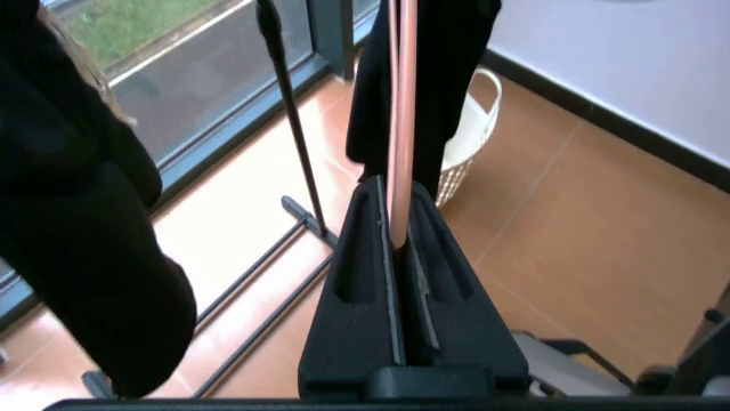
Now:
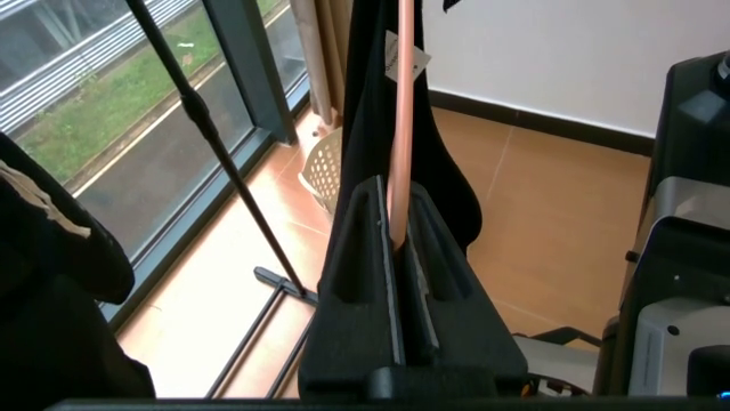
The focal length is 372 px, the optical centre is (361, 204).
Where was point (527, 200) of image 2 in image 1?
[573, 201]
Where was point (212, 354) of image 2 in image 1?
[225, 266]
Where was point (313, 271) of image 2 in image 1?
[338, 214]
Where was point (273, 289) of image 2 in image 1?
[296, 220]
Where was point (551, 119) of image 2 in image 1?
[628, 122]
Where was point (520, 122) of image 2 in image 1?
[592, 117]
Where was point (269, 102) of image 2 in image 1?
[335, 28]
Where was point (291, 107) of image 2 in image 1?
[355, 41]
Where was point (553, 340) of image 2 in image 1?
[560, 348]
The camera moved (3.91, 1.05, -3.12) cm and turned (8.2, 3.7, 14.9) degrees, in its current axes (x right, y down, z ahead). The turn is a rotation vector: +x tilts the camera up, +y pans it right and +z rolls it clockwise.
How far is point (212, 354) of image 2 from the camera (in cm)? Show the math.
Match in image 1: (225, 266)
Lens distortion: small
With the camera's turn undone = (225, 266) rotated by (-8.2, -3.7, -14.9) degrees = (220, 363)
Shift in y = 363 - 354 = 9 px, too small to triangulate
Depth by eye: about 113.3 cm
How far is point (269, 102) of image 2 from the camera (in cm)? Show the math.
Match in image 1: (335, 28)
Lens distortion: small
With the camera's turn undone = (335, 28) rotated by (-8.2, -3.7, -14.9) degrees = (277, 102)
Shift in x = 277 - 269 = 8 px, too small to triangulate
Depth by eye: about 147.9 cm
